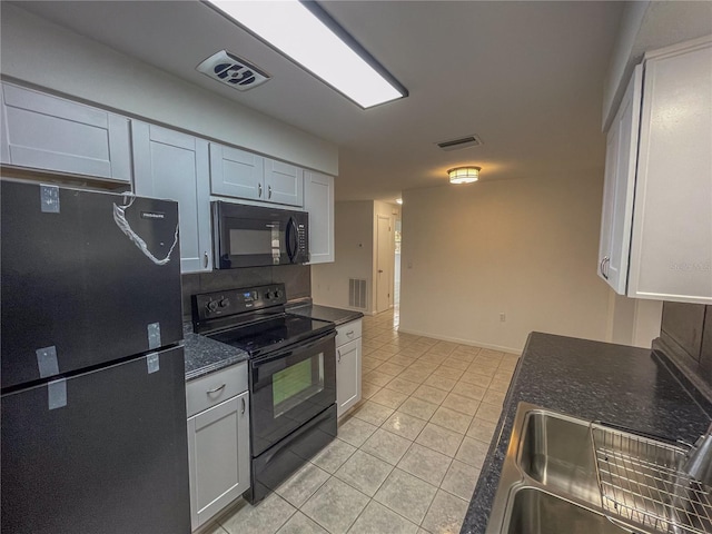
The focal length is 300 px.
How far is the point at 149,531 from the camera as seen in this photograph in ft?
3.96

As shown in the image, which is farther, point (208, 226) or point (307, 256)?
point (307, 256)

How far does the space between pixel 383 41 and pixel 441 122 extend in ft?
3.11

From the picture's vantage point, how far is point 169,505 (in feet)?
4.16

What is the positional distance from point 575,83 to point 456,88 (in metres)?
0.62

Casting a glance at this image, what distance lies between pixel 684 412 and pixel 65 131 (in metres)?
2.70

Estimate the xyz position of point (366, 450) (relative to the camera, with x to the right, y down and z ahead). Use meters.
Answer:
(0.08, 1.35, 2.19)

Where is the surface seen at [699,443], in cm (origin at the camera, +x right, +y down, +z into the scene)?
(97, 50, 84)

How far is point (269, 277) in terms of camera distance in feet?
8.09

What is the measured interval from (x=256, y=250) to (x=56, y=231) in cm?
107

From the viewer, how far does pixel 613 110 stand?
1.34m

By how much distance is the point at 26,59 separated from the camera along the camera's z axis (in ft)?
3.62

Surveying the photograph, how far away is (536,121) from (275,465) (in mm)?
2833

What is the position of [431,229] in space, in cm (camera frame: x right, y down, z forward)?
(117, -58, 461)

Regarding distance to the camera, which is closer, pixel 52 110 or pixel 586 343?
pixel 52 110

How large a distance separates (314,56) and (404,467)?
2464 mm

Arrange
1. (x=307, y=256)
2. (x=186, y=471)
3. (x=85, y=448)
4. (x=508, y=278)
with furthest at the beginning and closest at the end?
1. (x=508, y=278)
2. (x=307, y=256)
3. (x=186, y=471)
4. (x=85, y=448)

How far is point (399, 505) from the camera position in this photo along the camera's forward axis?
5.65ft

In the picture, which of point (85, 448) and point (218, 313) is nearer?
point (85, 448)

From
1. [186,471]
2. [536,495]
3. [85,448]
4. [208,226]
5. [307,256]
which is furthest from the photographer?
[307,256]

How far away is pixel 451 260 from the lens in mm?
4469

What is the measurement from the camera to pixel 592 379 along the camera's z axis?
1.41m

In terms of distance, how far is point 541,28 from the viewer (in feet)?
3.84
